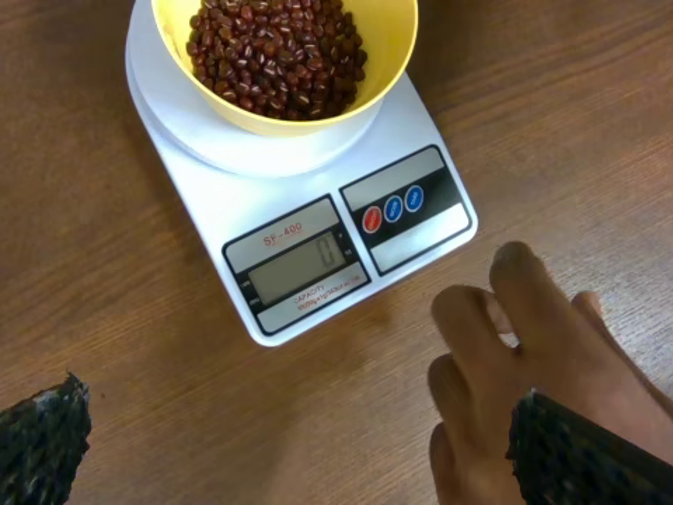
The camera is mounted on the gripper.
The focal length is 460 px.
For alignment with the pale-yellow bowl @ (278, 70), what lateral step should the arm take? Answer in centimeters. 1.4 centimeters to the left
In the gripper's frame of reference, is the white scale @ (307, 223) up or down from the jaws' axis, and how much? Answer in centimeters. 2.5 centimeters down
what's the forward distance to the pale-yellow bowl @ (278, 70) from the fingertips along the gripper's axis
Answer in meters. approximately 0.174 meters
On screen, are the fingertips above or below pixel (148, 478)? above
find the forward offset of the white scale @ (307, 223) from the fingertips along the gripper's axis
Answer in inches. approximately 6.5 inches
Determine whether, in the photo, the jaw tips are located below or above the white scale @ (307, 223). below
